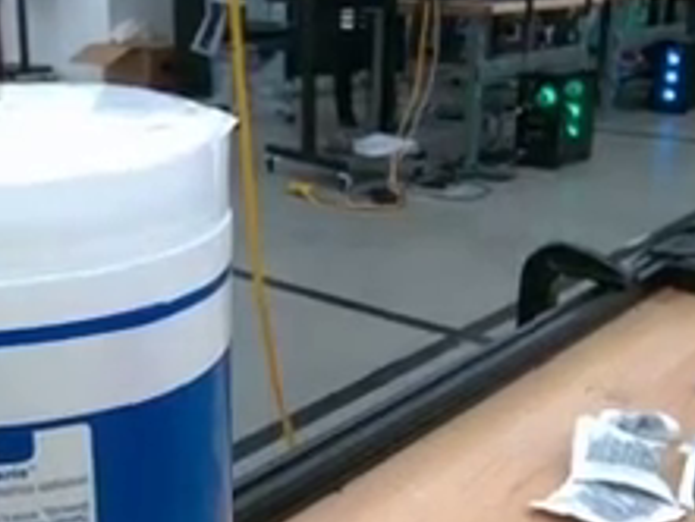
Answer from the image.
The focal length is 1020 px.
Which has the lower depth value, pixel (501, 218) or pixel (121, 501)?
Looks like pixel (121, 501).
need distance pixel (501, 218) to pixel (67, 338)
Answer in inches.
Roughly 156.9 inches.
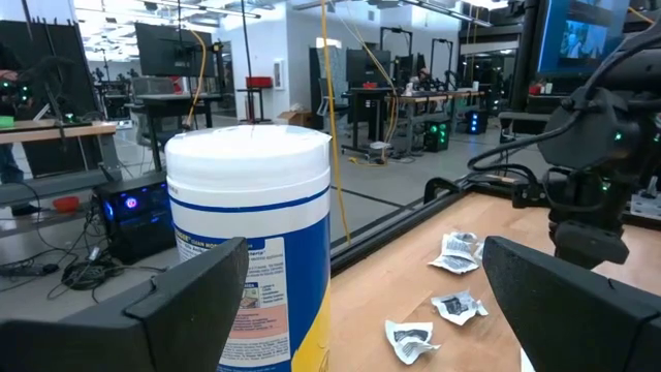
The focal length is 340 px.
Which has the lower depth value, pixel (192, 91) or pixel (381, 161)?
Looks like pixel (192, 91).
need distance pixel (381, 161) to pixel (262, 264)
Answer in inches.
Roughly 167.4 inches.
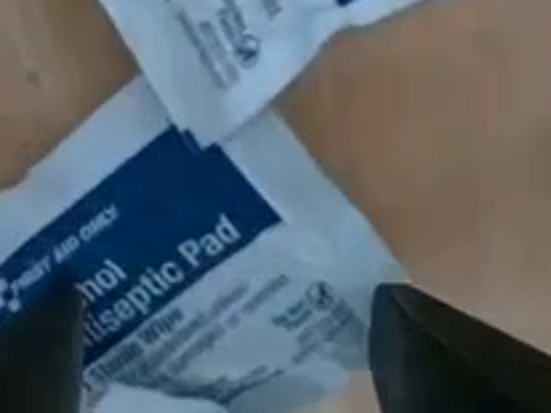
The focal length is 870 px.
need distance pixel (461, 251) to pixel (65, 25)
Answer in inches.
Roughly 2.3 inches.
